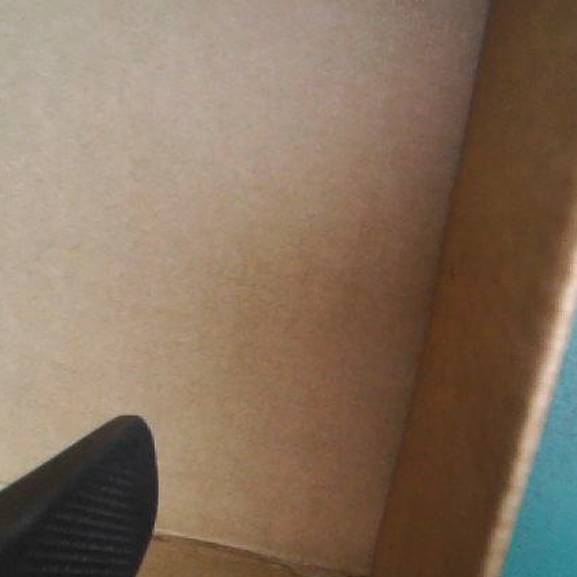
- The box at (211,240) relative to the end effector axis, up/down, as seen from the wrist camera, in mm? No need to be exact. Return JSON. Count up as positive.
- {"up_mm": 20}
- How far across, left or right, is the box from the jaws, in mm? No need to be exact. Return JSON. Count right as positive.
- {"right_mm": -50}
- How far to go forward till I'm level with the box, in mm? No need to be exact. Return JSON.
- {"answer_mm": 75}
